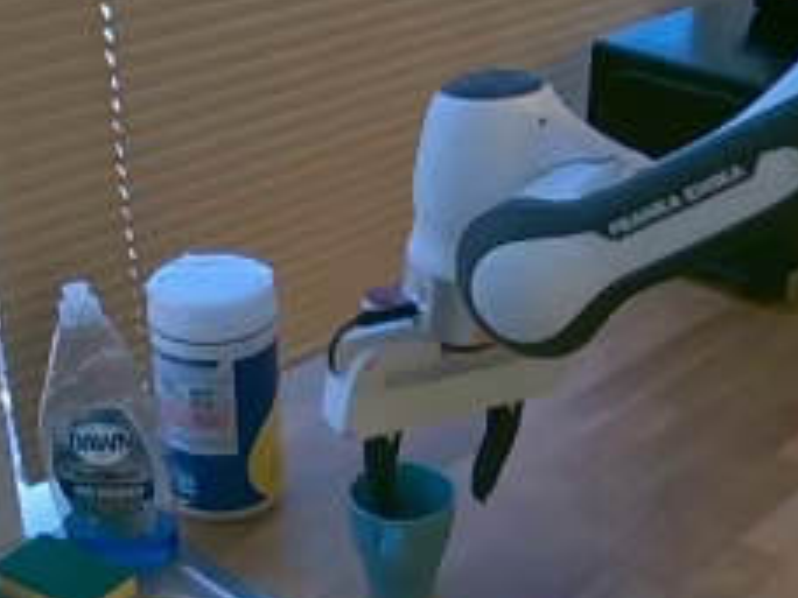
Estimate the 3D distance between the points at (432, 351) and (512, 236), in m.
0.187
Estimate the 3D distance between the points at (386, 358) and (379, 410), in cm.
4.3
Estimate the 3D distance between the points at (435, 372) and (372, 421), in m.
0.058
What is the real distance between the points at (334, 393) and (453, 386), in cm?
9.1
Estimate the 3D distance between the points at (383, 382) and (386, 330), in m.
0.038
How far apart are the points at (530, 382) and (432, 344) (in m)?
0.106
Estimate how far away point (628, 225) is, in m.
0.787
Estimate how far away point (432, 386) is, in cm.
101.3
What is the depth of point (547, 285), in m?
0.816
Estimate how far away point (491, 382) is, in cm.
103.9
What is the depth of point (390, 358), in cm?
97.9
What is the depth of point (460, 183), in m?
0.914
